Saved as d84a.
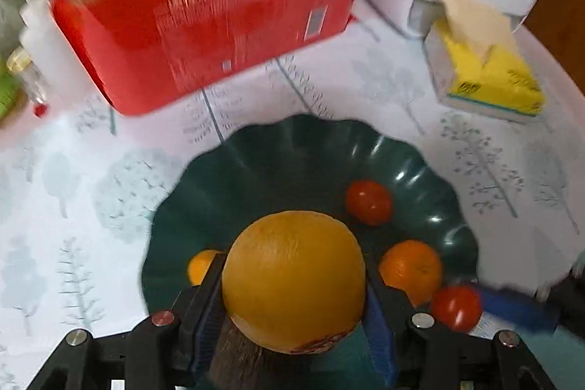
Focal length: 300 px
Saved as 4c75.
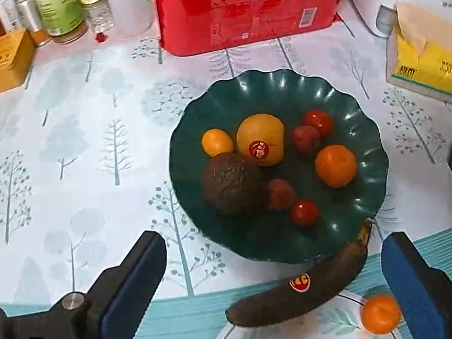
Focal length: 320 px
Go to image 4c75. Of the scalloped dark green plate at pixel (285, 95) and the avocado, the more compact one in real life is the avocado.
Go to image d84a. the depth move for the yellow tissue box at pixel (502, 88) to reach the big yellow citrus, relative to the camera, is closer
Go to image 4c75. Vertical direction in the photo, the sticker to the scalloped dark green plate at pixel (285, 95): up.
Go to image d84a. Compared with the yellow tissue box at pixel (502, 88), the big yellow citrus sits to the left in the photo.
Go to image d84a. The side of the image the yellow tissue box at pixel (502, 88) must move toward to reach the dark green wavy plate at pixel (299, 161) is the left.
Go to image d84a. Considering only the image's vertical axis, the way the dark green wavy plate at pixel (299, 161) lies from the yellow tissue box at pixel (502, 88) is down.
